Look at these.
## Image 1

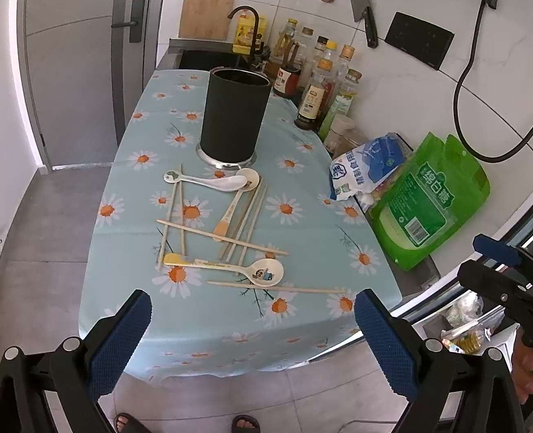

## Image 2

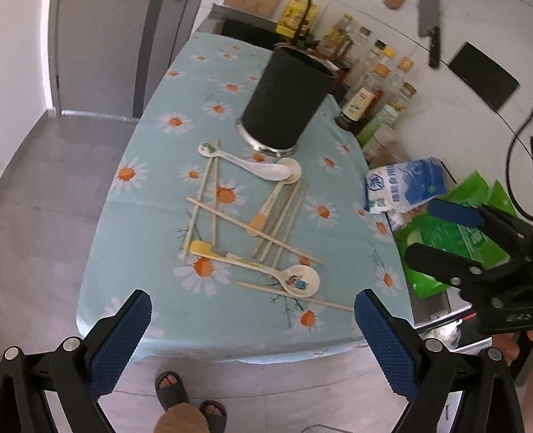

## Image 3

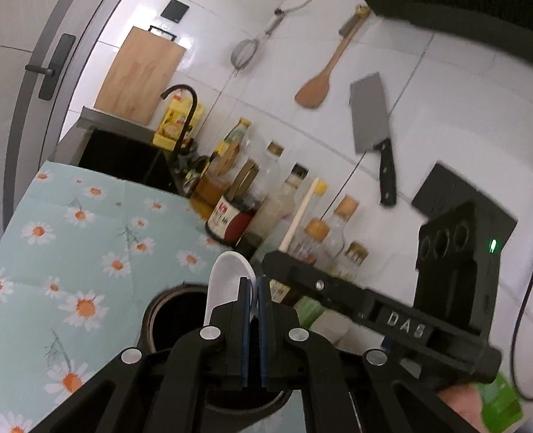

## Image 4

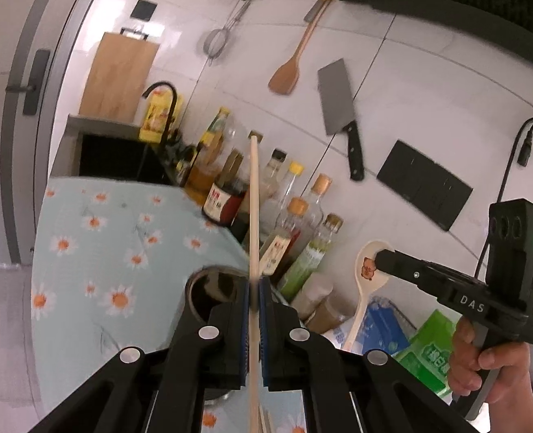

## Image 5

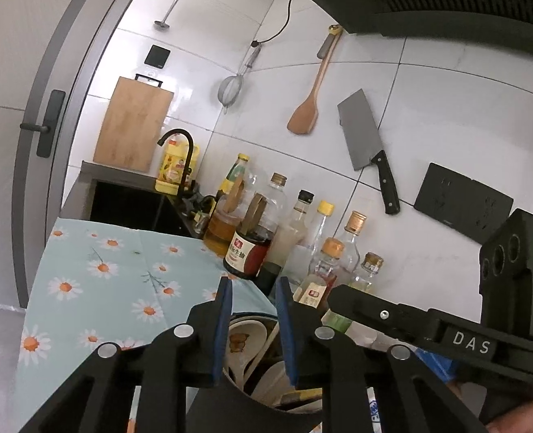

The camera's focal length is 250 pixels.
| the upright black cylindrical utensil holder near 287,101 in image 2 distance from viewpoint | 13.3 in. |
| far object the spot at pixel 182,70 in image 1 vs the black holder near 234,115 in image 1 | The spot at pixel 182,70 in image 1. |
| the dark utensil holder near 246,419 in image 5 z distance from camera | 4.3 in. |
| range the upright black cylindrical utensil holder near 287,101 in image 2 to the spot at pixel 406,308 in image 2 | 14.9 in. |
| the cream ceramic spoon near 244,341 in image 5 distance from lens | 7.4 in. |
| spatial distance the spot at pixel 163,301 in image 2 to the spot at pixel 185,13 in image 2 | 53.9 in. |
